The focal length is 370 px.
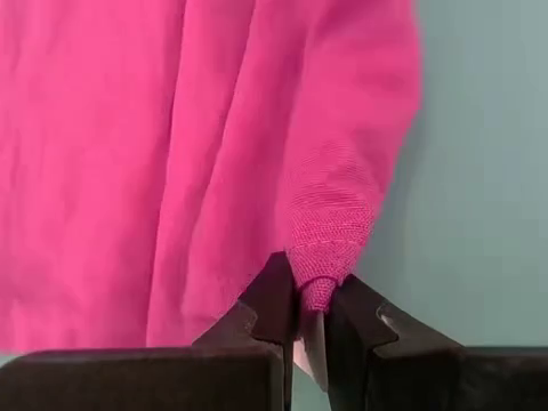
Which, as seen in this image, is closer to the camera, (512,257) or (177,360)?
(177,360)

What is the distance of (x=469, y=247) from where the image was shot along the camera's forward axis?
0.15 metres

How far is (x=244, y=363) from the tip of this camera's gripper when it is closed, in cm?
7.5

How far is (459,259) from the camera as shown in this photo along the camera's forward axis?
0.15 meters

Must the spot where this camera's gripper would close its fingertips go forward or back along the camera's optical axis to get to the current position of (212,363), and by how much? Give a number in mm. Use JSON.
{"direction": "back", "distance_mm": 74}

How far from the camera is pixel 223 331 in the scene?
63 millimetres

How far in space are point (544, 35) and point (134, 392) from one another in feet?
0.74

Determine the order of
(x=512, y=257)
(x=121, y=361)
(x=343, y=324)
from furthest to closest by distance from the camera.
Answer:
(x=512, y=257) → (x=343, y=324) → (x=121, y=361)

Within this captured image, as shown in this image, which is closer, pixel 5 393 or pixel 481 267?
pixel 5 393

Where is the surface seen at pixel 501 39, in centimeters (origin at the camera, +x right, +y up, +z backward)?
(11.0, 8.1, -18.0)

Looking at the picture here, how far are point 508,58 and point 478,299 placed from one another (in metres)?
0.12

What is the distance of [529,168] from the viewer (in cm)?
16.2

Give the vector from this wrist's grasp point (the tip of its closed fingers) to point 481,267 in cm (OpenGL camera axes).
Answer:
(7.7, -0.5, -4.2)

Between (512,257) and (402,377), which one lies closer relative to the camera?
(402,377)

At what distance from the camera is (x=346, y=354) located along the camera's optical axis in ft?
0.22

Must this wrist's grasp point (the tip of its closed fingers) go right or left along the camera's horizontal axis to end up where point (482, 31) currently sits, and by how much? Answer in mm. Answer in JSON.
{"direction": "right", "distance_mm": 94}

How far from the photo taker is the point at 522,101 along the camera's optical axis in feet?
0.56

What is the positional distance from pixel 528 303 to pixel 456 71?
0.358 ft

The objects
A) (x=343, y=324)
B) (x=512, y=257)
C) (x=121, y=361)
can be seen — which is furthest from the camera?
(x=512, y=257)

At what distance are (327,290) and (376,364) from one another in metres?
0.03

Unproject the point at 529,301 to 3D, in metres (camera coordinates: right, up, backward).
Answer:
(0.100, -0.038, -0.145)

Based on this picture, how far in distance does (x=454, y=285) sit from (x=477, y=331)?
0.062ft

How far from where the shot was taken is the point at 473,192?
0.532 feet

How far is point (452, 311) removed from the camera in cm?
14.8

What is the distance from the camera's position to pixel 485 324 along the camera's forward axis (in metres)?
0.14

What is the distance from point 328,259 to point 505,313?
98 mm

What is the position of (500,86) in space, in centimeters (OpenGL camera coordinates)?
(10.7, 5.6, -17.5)
